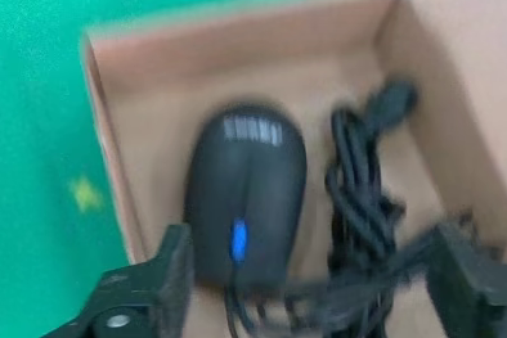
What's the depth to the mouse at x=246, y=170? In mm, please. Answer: 297 mm.
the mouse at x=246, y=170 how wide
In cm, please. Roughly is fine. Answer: 6 cm.
